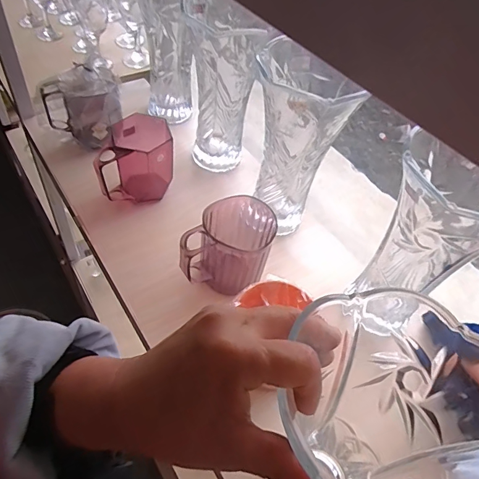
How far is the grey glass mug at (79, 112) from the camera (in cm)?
60.0
